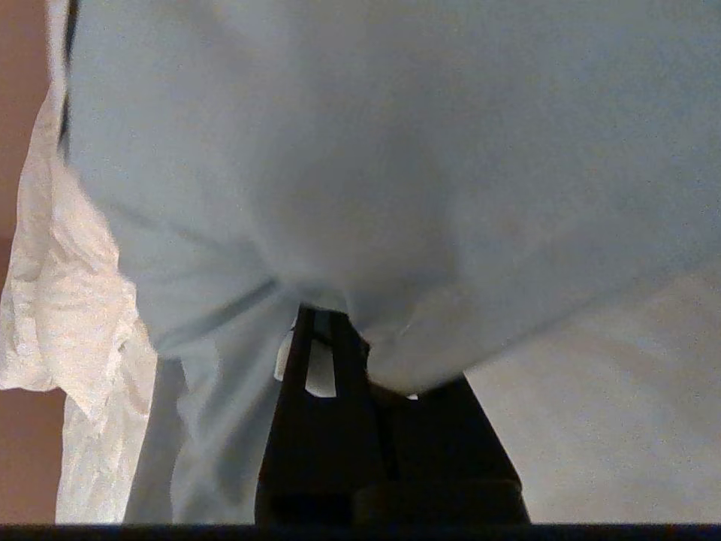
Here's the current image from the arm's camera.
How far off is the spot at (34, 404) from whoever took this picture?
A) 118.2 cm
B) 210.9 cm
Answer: B)
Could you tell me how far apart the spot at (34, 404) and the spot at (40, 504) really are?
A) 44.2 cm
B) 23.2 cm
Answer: A)
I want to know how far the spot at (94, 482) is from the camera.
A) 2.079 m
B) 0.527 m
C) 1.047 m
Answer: C)
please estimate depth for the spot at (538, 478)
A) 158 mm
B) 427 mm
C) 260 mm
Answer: C)
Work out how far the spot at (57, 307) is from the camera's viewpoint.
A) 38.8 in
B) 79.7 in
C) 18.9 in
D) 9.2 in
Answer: A)
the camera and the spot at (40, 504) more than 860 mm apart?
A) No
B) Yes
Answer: B)
